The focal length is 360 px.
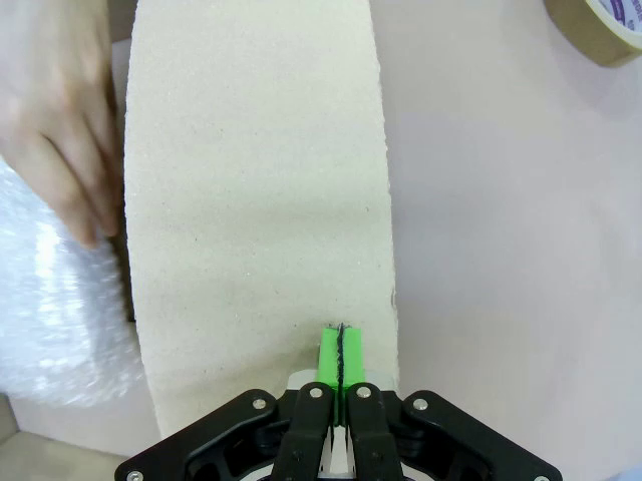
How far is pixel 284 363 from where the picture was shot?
0.14 m

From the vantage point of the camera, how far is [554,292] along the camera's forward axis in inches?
9.14

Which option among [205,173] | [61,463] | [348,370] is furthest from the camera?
[61,463]

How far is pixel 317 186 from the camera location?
142 mm

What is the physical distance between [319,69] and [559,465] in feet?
1.21

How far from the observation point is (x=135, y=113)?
13.5 centimetres

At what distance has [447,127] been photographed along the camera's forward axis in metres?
0.23

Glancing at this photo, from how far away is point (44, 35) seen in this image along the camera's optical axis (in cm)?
11.6

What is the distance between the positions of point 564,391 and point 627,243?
136 millimetres

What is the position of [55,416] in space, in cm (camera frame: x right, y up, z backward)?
(-24.5, -15.2, -24.2)

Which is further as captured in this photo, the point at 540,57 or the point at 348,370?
the point at 540,57

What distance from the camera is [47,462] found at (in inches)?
8.35

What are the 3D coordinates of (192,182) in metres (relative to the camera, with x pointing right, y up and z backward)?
(-0.053, 0.027, -0.139)

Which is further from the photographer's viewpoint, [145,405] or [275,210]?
[145,405]

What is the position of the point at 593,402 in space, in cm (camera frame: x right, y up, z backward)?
(24.1, -13.5, -23.7)

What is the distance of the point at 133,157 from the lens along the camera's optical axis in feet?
0.45

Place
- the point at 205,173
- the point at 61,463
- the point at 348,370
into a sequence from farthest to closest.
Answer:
the point at 61,463
the point at 205,173
the point at 348,370

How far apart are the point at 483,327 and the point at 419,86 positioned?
17.3cm

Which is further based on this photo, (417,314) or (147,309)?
(417,314)

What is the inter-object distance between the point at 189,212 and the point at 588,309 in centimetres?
28.9

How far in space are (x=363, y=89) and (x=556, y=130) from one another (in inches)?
7.21

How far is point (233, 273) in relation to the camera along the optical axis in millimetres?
142

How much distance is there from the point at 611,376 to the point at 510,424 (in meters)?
0.11
